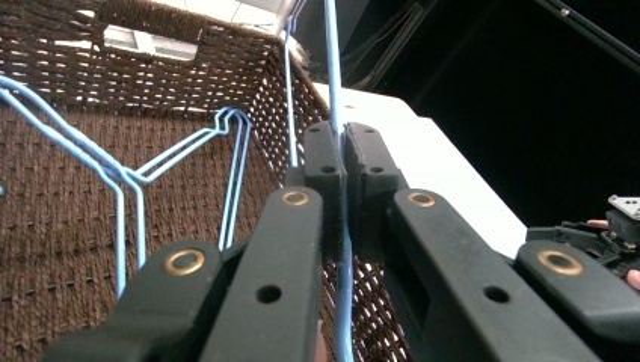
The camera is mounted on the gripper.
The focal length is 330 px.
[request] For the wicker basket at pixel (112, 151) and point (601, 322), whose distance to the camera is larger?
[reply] wicker basket at pixel (112, 151)
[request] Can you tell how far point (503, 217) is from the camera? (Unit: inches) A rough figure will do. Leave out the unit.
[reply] 25
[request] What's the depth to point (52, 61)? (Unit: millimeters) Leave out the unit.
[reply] 278
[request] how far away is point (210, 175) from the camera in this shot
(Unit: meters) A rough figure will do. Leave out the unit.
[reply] 0.34
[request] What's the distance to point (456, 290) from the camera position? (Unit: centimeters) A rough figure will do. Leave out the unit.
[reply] 5
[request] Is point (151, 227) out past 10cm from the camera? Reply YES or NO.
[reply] YES.
